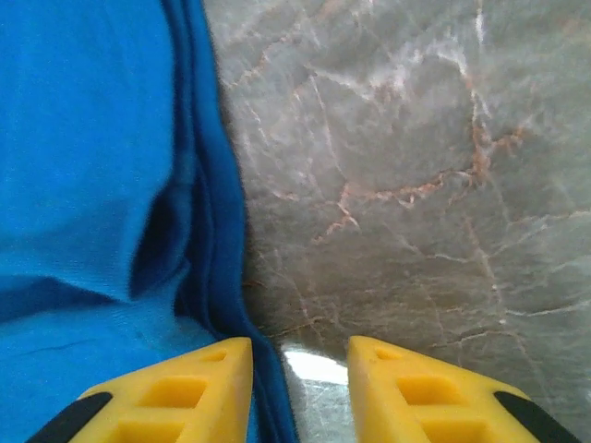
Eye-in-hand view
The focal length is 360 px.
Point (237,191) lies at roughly 96 millimeters from the camera.
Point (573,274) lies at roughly 70 millimeters from the camera.
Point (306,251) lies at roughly 93 millimeters from the camera.
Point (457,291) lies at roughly 79 millimeters from the camera.
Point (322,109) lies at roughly 85 millimeters from the camera.
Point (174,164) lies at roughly 93 millimeters from the camera.
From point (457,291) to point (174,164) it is 74 millimeters.
